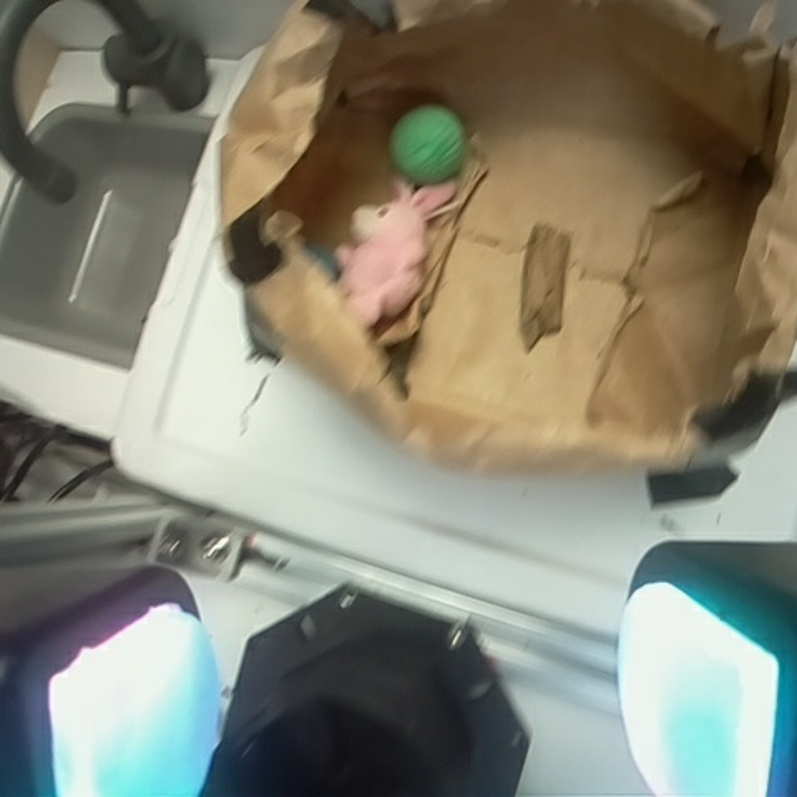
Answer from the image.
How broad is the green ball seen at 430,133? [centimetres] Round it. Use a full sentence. Edge to edge, the green ball seen at 430,133 spans 4 cm.
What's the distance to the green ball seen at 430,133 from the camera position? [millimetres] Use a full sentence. The estimated depth of the green ball seen at 430,133 from the camera is 278 mm.
